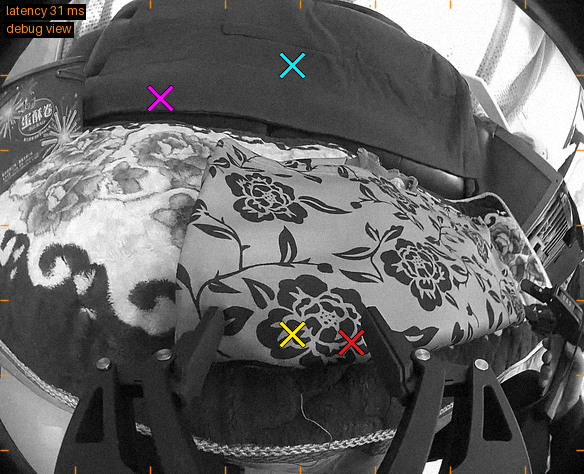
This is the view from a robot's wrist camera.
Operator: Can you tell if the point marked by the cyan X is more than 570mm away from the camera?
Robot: No.
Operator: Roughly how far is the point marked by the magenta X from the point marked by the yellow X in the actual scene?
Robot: 519mm.
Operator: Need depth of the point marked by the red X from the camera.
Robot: 121mm.
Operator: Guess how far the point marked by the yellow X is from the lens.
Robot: 121mm.
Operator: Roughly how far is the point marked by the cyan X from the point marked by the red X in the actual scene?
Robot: 541mm.
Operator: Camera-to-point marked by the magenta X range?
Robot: 339mm.
